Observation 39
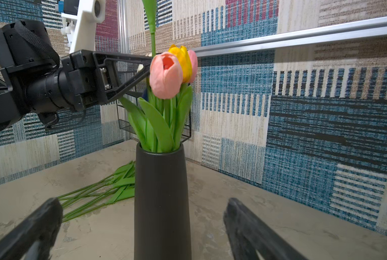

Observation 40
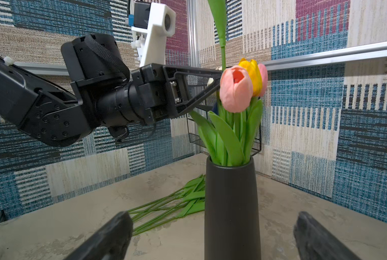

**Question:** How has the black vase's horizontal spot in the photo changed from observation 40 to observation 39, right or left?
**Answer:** Left

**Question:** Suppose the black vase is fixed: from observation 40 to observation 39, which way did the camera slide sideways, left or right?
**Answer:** Right

